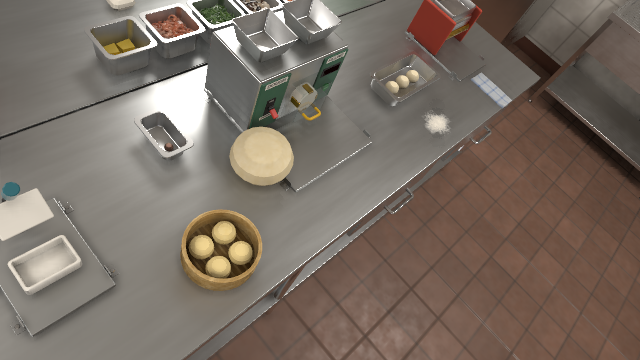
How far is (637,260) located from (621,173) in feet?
2.726

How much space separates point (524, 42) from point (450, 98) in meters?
2.700

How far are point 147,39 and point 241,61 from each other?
0.396 m

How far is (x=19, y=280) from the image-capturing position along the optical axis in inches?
39.67

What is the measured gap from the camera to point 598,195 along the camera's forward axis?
333.7 cm

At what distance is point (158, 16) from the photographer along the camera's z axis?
5.122 ft

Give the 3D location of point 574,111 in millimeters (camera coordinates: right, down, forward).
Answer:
(2027, -546, 3510)

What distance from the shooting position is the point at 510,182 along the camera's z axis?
10.203ft

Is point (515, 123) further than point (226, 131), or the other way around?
point (515, 123)

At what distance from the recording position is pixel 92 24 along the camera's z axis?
155.2 centimetres

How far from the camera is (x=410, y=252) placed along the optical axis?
2.523m

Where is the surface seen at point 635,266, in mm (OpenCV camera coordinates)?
(2174, 596, 3038)

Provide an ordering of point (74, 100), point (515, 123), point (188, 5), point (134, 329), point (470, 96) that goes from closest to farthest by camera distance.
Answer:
1. point (134, 329)
2. point (74, 100)
3. point (188, 5)
4. point (470, 96)
5. point (515, 123)

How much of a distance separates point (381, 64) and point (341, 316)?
122.2 centimetres

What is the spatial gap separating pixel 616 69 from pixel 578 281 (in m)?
1.561

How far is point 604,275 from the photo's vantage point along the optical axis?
2899mm

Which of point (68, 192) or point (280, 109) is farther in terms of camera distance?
point (280, 109)

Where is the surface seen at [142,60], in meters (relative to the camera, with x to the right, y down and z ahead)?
(-0.597, -0.402, 1.482)

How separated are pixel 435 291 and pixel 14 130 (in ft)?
6.749

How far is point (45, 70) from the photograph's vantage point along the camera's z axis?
1390 mm

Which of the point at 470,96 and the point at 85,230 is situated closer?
the point at 85,230

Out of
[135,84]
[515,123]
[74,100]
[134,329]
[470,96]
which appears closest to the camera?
[134,329]

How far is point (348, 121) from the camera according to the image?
5.466ft
